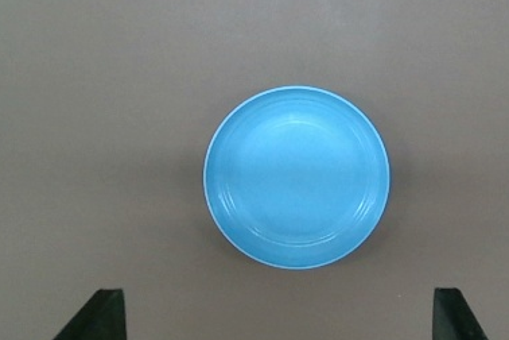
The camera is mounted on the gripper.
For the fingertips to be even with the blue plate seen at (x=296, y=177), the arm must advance 0.41 m.
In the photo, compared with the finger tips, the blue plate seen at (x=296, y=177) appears higher.
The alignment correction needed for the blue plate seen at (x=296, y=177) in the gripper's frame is 0.01 m to the left and 0.06 m down.
